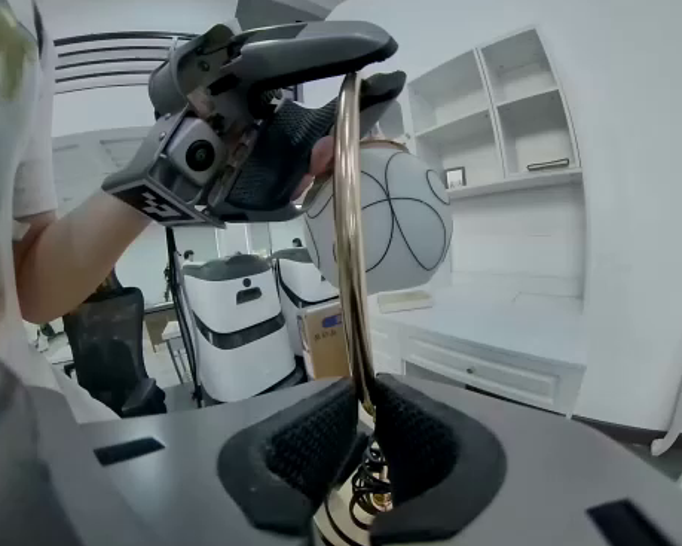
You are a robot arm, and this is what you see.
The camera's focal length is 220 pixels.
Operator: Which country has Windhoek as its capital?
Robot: Windhoek is the capital of Namibia.
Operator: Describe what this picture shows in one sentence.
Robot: A black gripper holds the lower end of a curved gold metal stem with a white, line-patterned globe hanging beside it, while a person's hand in a grey gripper device holds the top, in a white room with shelves and a chair.
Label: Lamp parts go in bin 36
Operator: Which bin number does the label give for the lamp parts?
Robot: Bin 36
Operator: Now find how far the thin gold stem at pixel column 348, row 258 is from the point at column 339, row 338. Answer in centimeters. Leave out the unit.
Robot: 140.1
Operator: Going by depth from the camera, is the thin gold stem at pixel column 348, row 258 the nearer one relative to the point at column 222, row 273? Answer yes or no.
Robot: Yes
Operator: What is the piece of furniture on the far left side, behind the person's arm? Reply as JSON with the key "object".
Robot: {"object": "black office chair"}
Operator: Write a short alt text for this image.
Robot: Two grippers holding a gold lamp-like object
